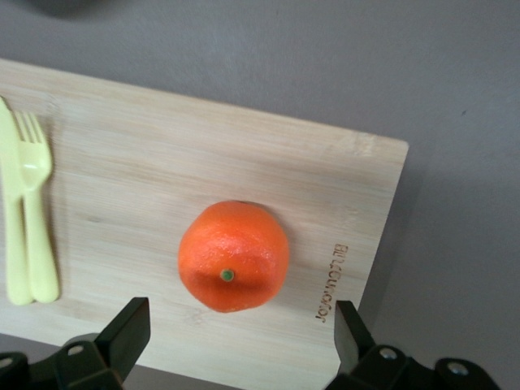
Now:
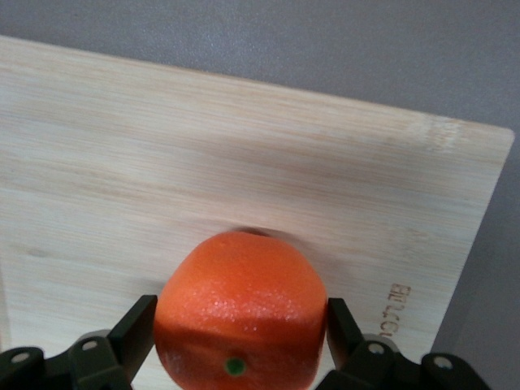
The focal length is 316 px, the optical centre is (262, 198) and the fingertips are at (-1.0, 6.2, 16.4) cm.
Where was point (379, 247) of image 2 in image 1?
[326, 218]
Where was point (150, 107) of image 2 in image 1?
[177, 122]
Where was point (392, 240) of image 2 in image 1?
[334, 213]
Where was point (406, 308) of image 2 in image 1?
[345, 261]
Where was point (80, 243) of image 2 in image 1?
[124, 212]
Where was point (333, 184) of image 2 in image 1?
[294, 174]
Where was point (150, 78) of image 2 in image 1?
[178, 104]
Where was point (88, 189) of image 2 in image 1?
[132, 176]
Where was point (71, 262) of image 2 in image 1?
[117, 226]
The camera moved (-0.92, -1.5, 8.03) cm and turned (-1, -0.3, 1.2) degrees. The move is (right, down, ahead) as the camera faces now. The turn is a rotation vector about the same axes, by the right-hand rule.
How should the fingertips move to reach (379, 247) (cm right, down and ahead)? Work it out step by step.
Same point in image 1: (326, 218)
Lens distortion: small
With the camera's turn undone = (326, 218) rotated by (1, 0.3, -1.2) degrees = (328, 211)
Disparity in x = 328 - 379 = -51 px
Pixels from centre = 328 - 262 = 66 px
Depth = (focal length * move right - pixels from centre * move ahead) / disparity = (316 * (-0.92) - 66 * 8.03) / (-51) = (-290.72 - 529.98) / (-51) = -820.7 / (-51) = 16.1 cm
Right of the camera = (x - centre x) * depth / focal length = (379 - 262) * 16.1 / 316 = 6.0 cm
Down from the camera = (y - centre y) * depth / focal length = (247 - 198) * 16.1 / 316 = 2.5 cm
From the fingertips = (right, down, depth) - fingertips = (6.0, 2.5, 16.1) - (-1.0, 6.2, 16.4) = (7.0, -3.7, -0.3) cm
Would the fingertips close on that exact spot? no
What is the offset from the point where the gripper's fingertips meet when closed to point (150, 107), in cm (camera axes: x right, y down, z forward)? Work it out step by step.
Same point in image 1: (177, 122)
Lens distortion: small
With the camera's turn undone = (177, 122) rotated by (1, 0.3, -1.2) degrees = (177, 118)
Disparity in x = 177 - 150 = 27 px
Pixels from centre = 177 - 262 = -85 px
Depth = (focal length * move right - pixels from centre * move ahead) / disparity = (316 * (-0.92) - (-85) * 8.03) / 27 = (-290.72 - (-682.55)) / 27 = 391.83 / 27 = 14.5 cm
Right of the camera = (x - centre x) * depth / focal length = (150 - 262) * 14.5 / 316 = -5.1 cm
Down from the camera = (y - centre y) * depth / focal length = (107 - 198) * 14.5 / 316 = -4.2 cm
From the fingertips = (right, down, depth) - fingertips = (-5.1, -4.2, 14.5) - (-1.0, 6.2, 16.4) = (-4.1, -10.4, -1.9) cm
Would the fingertips close on that exact spot? no
